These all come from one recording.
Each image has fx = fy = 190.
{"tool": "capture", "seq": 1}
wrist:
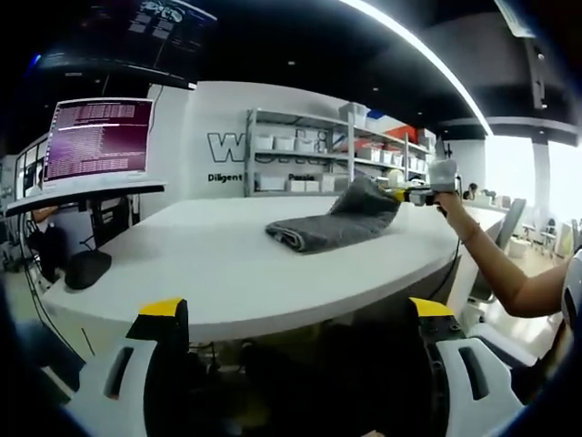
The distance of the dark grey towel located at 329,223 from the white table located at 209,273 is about 0.3 m.
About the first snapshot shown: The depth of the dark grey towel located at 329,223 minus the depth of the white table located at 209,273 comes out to 0.2 m.
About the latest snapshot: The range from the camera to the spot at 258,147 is 2.4 m.
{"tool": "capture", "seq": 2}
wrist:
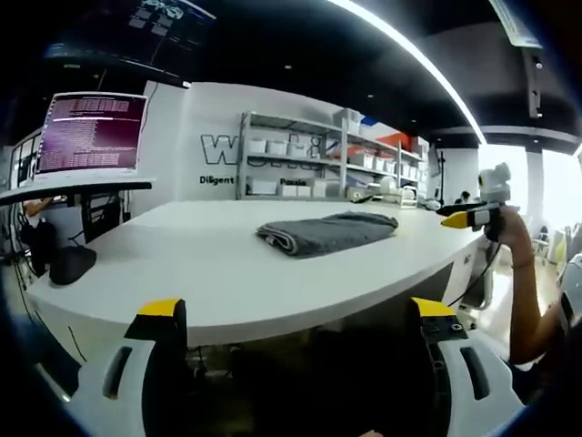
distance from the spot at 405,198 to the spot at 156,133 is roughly 3.0 m
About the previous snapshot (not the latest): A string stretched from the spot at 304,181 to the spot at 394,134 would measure 3.0 m.
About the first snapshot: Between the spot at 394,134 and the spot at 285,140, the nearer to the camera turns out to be the spot at 285,140.
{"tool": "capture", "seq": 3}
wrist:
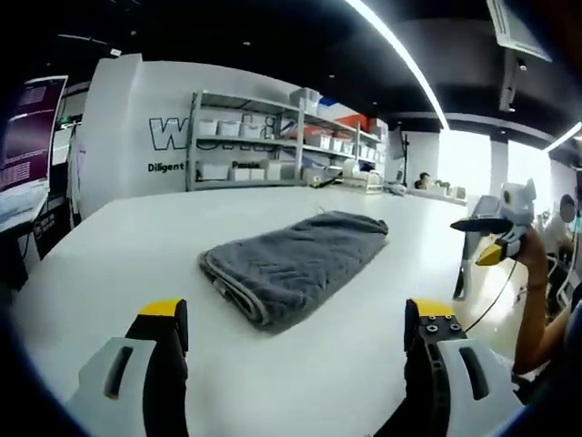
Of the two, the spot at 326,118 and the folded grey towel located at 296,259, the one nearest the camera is the folded grey towel located at 296,259.
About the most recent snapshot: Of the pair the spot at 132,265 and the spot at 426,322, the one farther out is the spot at 132,265.
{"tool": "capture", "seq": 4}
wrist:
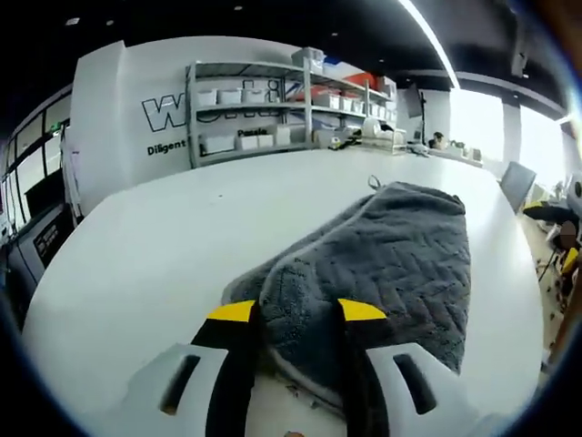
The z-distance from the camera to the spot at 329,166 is 0.7 m.
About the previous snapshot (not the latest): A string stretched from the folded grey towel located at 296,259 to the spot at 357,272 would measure 0.1 m.
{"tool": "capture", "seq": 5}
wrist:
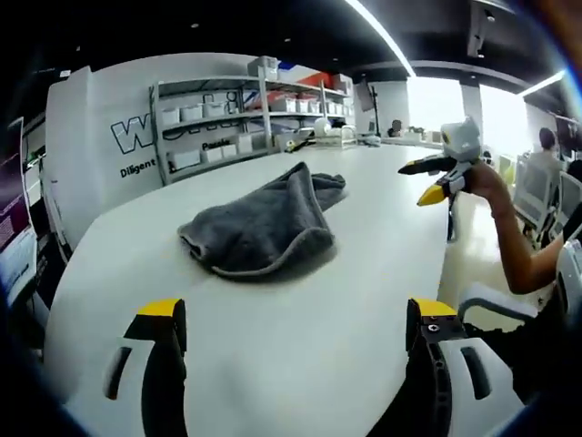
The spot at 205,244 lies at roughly 0.2 m from the camera.
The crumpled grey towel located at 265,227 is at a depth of 0.3 m.
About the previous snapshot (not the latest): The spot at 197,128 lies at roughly 2.1 m from the camera.
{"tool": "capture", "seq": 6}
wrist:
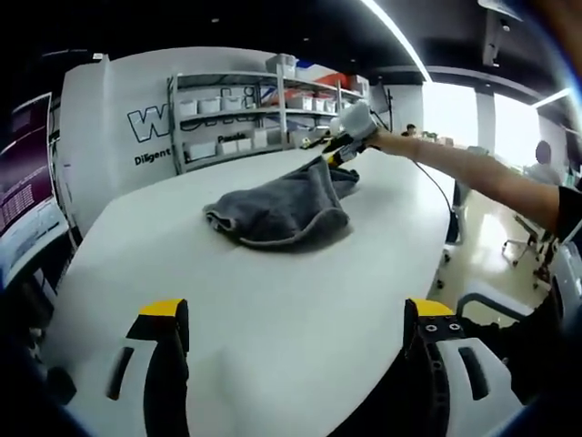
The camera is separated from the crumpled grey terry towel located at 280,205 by 0.3 m.
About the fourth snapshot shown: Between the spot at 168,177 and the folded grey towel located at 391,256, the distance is 0.9 m.
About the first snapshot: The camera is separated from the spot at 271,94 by 2.8 m.
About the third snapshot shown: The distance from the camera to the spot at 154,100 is 1.7 m.
